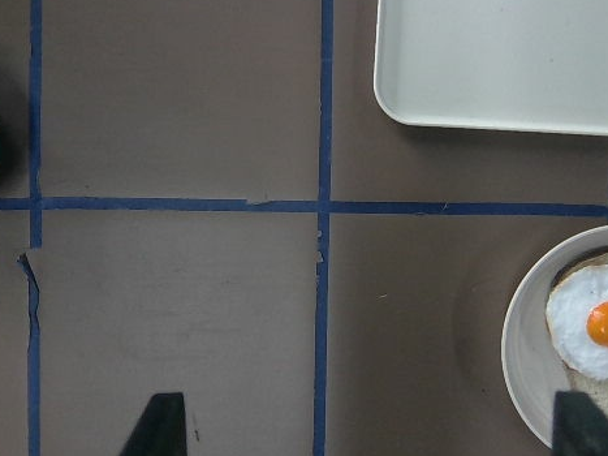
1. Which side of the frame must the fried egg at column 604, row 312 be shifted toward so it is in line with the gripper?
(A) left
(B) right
A
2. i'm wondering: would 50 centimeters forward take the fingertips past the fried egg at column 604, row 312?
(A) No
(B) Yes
B
